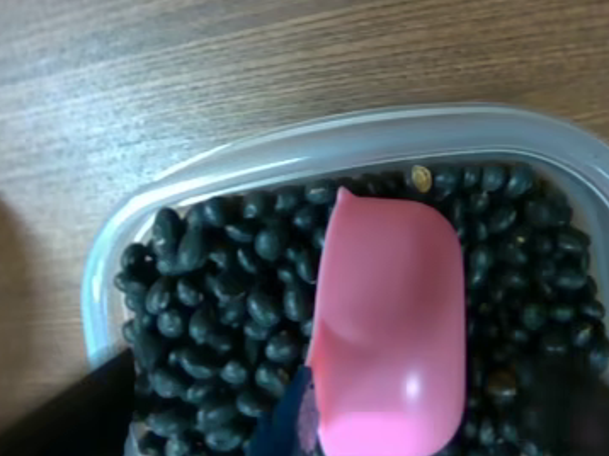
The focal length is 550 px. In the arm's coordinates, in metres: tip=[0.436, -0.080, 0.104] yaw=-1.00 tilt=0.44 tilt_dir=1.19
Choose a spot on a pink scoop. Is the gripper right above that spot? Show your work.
Pink scoop: pixel (388, 342)
Going straight down, the gripper lands at: (385, 312)
Offset right in the picture ≈ 0.002 m
Offset up in the picture ≈ -0.007 m
Picture right, in the arm's axes = (cos(yaw), sin(yaw)) = (cos(-1.00), sin(-1.00)) = (0.540, -0.841)
Picture up, in the arm's axes = (-sin(yaw), cos(yaw)) = (0.841, 0.540)
Move = offset right × picture right + offset up × picture up = 0.002 × (0.540, -0.841) + (-0.007) × (0.841, 0.540) = (-0.005, -0.005) m
Goal = tip + move = (0.436, -0.080) + (-0.005, -0.005) = (0.431, -0.085) m
Length of the move = √((-0.005)² + (-0.005)²) = 0.007 m
Lined up (within 0.02 m)? 0.007 < 0.02, so yes
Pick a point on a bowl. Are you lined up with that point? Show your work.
Bowl: pixel (388, 138)
Going straight down, the gripper lands at: (385, 312)
Offset right in the picture ≈ -0.002 m
Offset up in the picture ≈ 0.039 m
Picture right, in the arm's axes = (cos(yaw), sin(yaw)) = (cos(-1.00), sin(-1.00)) = (0.540, -0.841)
Picture up, in the arm's axes = (-sin(yaw), cos(yaw)) = (0.841, 0.540)
Move = offset right × picture right + offset up × picture up = -0.002 × (0.540, -0.841) + 0.039 × (0.841, 0.540) = (0.032, 0.023) m
Goal = tip + move = (0.436, -0.080) + (0.032, 0.023) = (0.468, -0.057) m
Length of the move = √(0.032² + 0.023²) = 0.039 m
Lined up (within 0.02 m)? 0.039 ≥ 0.02, so no
